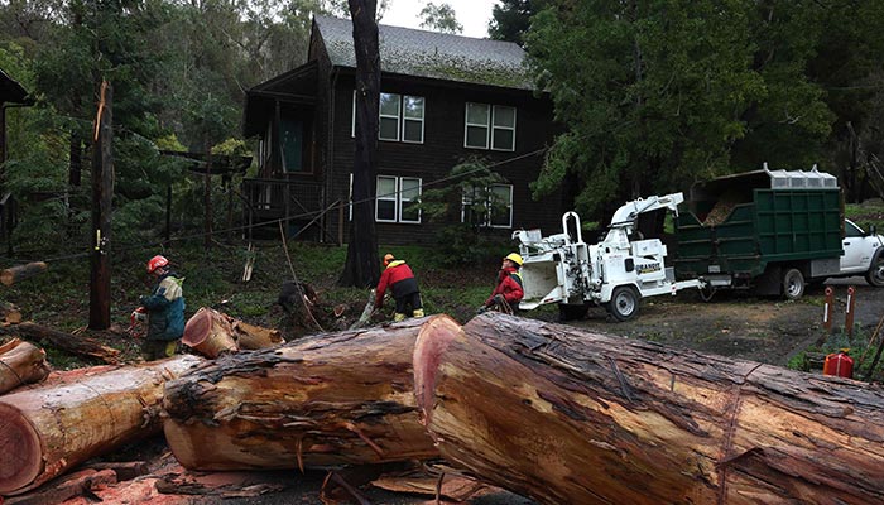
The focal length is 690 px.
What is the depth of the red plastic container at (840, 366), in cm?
517.2
